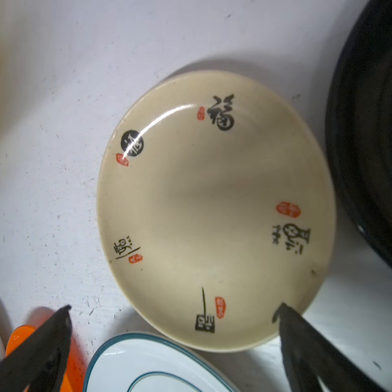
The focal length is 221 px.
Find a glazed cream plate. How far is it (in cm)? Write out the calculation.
Location: (213, 210)
Opposite edges: (99, 233), (333, 190)
Size in the image = sqrt((333 - 99)^2 + (233 - 190)^2) = 238 px
Real size: about 15.0 cm
Distance = focal length * real size / size in the image = 221 * 15.0 / 238 = 13.9 cm
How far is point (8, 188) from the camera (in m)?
0.288
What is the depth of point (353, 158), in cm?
8.8
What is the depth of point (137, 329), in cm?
17.7
